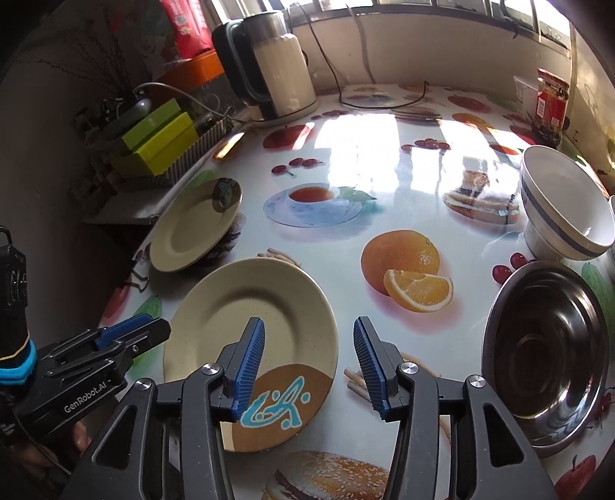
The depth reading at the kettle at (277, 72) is 0.320m.
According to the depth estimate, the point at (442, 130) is 0.270m from the camera.
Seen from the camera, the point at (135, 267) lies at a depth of 0.289m.
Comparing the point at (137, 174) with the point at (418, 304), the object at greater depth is the point at (137, 174).
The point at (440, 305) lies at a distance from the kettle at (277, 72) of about 0.431m.
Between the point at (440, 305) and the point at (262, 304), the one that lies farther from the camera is the point at (262, 304).
